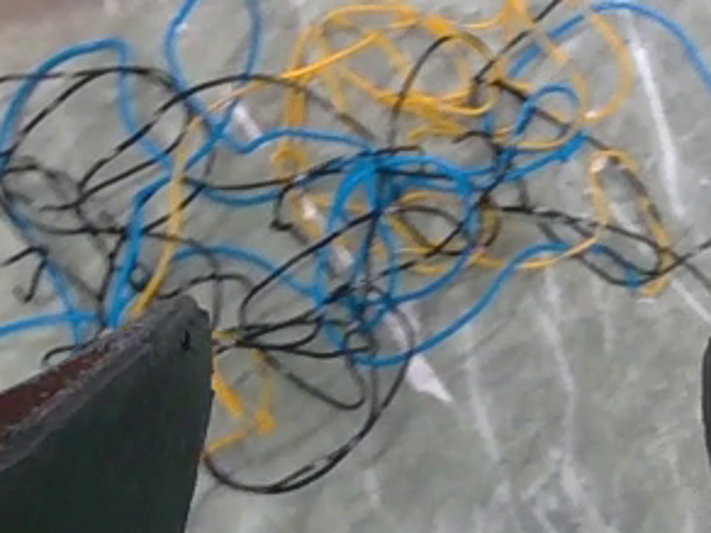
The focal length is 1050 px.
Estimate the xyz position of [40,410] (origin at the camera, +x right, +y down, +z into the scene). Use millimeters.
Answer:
(-29, 13, 106)

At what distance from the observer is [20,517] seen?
9.5cm

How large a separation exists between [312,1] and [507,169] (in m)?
0.078

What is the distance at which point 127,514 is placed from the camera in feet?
0.396

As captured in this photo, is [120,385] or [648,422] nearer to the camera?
[120,385]

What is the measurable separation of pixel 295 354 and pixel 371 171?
5.7 cm

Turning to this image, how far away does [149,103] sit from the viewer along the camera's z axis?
0.997 feet

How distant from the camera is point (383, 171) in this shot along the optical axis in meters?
0.312

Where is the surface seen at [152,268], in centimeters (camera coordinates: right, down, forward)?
(-5.4, 0.0, 29.7)

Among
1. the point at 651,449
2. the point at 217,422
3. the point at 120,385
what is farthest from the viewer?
the point at 651,449

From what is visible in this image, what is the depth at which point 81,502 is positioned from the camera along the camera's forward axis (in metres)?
0.109

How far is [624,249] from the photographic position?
32.2 cm

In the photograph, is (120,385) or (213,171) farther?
(213,171)

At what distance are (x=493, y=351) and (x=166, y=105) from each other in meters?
0.117

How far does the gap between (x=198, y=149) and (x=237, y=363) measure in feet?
0.201

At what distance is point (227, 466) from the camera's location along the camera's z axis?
292mm

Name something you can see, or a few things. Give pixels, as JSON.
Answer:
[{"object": "cables", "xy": [376, 183]}]

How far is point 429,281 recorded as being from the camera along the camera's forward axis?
1.015 feet
